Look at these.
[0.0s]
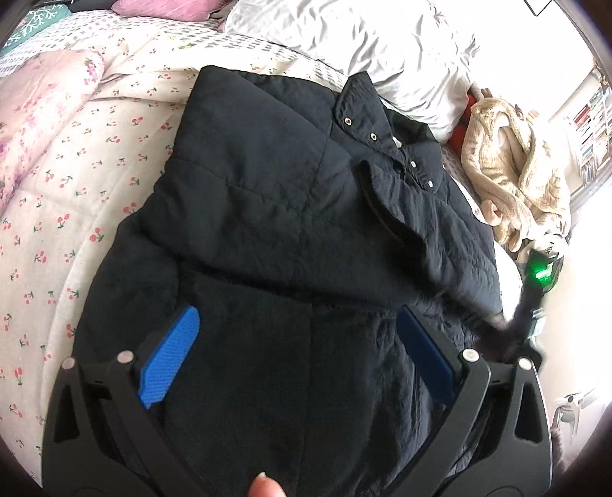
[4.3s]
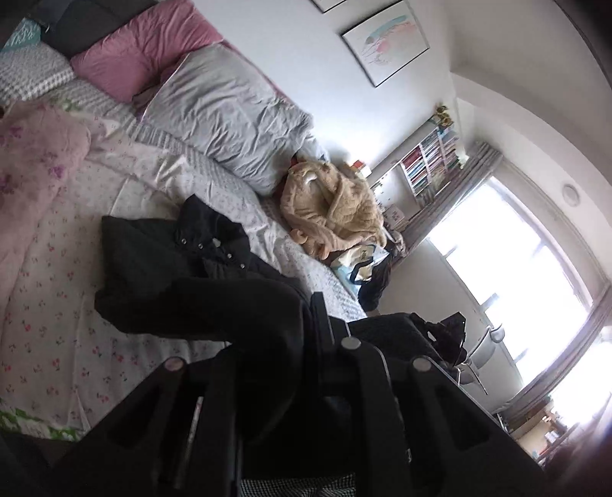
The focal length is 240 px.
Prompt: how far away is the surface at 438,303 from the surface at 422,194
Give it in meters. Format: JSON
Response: {"answer_m": 1.313}

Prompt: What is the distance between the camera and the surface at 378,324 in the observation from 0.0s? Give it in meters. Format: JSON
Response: {"answer_m": 0.216}

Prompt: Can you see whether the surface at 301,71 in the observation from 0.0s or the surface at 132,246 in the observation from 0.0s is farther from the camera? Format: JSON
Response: {"answer": "surface at 301,71 in the observation from 0.0s"}

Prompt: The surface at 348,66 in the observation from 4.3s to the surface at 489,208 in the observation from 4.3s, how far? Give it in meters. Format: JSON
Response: {"answer_m": 2.564}

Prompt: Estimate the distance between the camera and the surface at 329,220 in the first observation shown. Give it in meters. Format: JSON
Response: {"answer_m": 0.228}

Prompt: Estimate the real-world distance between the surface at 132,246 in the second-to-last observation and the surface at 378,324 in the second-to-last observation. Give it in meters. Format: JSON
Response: {"answer_m": 0.231}

